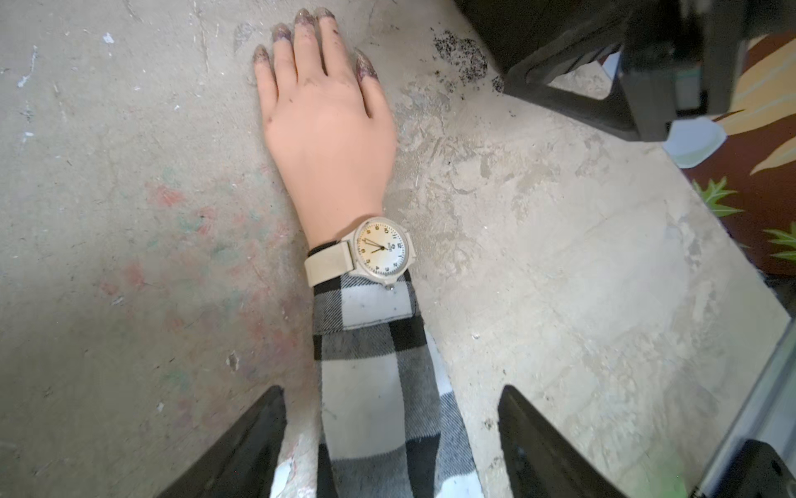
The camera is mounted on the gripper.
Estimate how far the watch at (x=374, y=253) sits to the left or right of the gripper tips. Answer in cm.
Left by 1.0 centimetres.
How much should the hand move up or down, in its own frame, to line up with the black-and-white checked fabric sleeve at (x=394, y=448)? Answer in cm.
Down by 4.7 centimetres.
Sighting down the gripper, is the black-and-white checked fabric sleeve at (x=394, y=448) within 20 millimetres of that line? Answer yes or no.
No.
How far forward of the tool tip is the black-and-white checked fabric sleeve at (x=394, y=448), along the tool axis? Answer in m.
0.012 metres.
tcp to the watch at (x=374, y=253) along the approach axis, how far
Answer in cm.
6.2 centimetres.
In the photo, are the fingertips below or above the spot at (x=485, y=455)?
Above.
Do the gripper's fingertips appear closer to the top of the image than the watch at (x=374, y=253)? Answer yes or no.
No.
